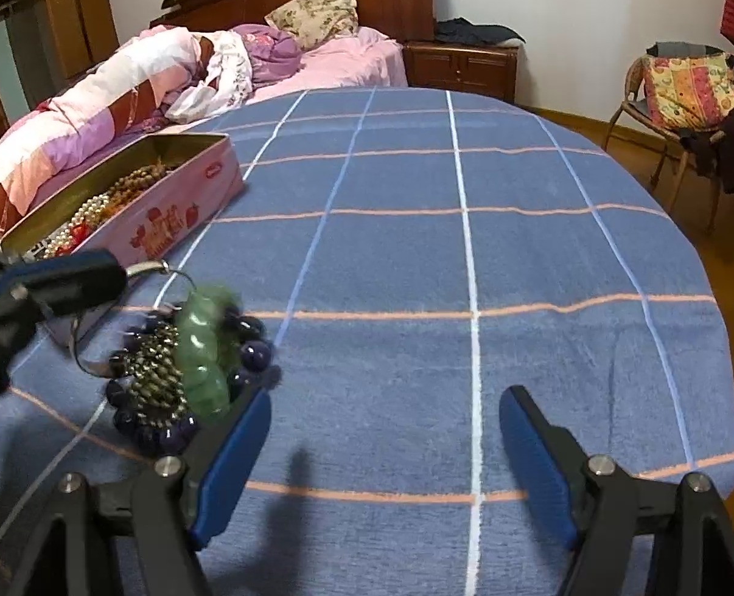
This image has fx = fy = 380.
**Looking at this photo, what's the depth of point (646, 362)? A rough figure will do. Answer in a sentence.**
From where the picture was taken, point (646, 362) is about 13 centimeters away.

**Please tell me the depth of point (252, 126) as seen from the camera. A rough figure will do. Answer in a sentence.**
Point (252, 126) is at a depth of 38 centimeters.

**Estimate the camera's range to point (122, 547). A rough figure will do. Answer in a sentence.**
From where the picture was taken, point (122, 547) is about 10 centimeters away.

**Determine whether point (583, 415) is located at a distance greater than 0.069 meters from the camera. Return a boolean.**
True

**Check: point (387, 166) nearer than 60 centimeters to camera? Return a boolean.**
True

